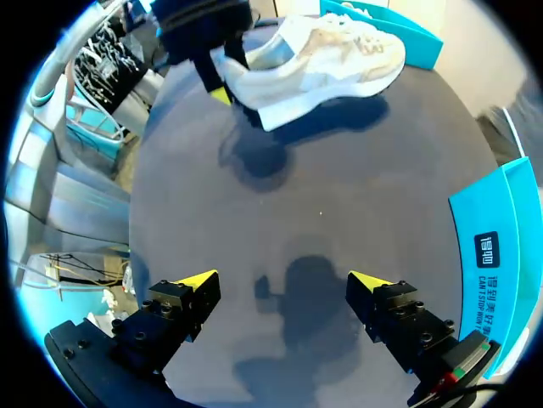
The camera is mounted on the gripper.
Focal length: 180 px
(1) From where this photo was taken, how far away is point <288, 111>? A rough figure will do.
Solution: I'd estimate 21 cm.
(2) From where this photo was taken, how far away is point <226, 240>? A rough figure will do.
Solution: I'd estimate 25 cm.
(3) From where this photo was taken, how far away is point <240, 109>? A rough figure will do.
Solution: I'd estimate 31 cm.
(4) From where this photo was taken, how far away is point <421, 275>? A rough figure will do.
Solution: I'd estimate 20 cm.
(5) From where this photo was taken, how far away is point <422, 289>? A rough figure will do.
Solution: I'd estimate 19 cm.
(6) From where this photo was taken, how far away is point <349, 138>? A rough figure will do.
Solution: I'd estimate 27 cm.
